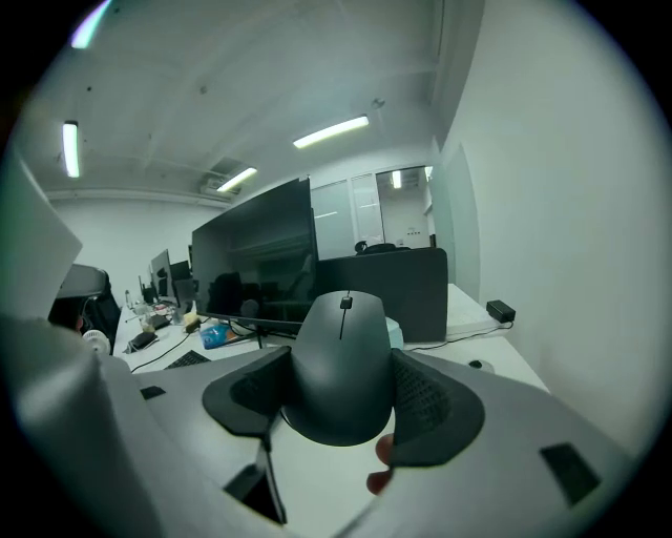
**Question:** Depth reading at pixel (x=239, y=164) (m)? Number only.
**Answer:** 3.72

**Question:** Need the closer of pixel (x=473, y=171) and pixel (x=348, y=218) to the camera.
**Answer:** pixel (x=473, y=171)

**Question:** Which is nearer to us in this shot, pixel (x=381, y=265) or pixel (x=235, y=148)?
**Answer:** pixel (x=381, y=265)

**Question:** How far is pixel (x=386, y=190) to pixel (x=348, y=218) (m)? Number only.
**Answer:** 1.06

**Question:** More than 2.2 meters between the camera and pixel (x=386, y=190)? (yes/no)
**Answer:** Yes.

